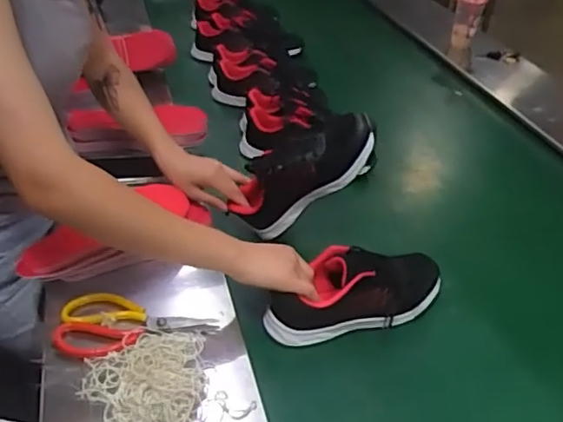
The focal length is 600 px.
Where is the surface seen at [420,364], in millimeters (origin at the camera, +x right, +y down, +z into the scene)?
(185, 204, 793)

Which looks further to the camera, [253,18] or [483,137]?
[253,18]

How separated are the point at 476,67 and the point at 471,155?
57.0 centimetres

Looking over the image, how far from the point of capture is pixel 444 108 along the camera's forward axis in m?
1.464

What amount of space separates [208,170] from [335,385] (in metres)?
0.367

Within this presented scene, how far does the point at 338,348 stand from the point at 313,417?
0.096 metres

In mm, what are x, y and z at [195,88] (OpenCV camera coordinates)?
(-213, -306, 1482)

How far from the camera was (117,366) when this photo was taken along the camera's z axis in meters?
0.695

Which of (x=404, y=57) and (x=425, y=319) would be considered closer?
(x=425, y=319)

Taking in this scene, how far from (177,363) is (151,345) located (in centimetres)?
4.4

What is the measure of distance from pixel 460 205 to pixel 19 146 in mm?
812

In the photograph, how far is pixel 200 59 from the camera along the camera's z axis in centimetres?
157.3

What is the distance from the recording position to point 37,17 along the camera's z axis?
0.713 m

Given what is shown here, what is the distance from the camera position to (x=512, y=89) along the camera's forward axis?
67.15 inches

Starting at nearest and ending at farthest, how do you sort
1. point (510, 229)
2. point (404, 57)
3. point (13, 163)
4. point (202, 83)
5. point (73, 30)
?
point (13, 163)
point (73, 30)
point (510, 229)
point (202, 83)
point (404, 57)

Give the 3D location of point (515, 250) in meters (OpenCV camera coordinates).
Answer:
(0.401, 0.068, 1.020)

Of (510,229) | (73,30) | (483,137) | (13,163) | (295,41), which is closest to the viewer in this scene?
(13,163)

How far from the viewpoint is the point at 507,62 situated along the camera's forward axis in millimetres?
1697

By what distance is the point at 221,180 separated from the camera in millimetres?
916

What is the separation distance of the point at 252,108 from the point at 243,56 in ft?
0.968

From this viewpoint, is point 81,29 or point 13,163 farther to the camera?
point 81,29

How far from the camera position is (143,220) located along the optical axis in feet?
2.216

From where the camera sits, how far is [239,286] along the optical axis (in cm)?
79.9
